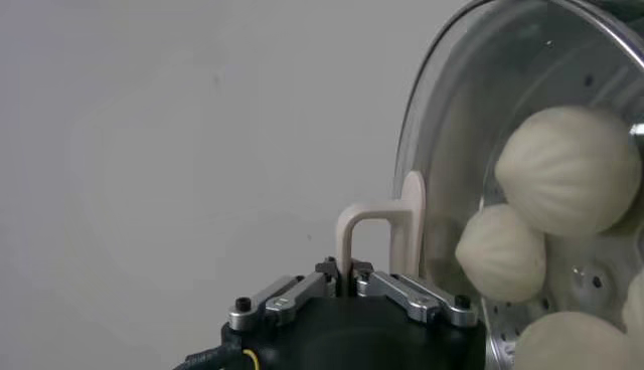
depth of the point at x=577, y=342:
172 mm
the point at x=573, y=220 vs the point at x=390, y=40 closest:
the point at x=573, y=220
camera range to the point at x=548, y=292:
229 mm
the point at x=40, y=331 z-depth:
507 mm
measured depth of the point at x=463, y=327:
150 mm
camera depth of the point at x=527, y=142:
191 mm
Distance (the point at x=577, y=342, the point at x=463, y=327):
75 mm
